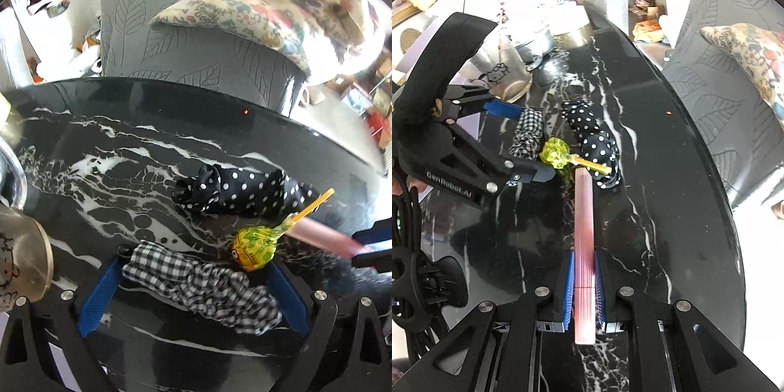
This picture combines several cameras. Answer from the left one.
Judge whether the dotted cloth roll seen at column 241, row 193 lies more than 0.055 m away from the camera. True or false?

true

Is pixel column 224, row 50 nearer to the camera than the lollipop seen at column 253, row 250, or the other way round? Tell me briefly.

Closer: the lollipop seen at column 253, row 250

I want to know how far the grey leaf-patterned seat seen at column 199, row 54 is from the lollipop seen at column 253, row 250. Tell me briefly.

Just about 0.308 m.

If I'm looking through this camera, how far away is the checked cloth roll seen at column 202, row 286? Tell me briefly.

Depth: 0.092 m.

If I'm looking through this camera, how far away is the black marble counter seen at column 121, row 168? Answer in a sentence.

The camera is 0.132 m from the black marble counter seen at column 121, row 168.

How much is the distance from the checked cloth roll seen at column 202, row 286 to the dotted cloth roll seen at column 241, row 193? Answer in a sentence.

The distance is about 0.057 m.

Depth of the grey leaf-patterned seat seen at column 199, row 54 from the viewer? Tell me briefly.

Looks like 0.245 m.

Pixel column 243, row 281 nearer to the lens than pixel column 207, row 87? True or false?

true

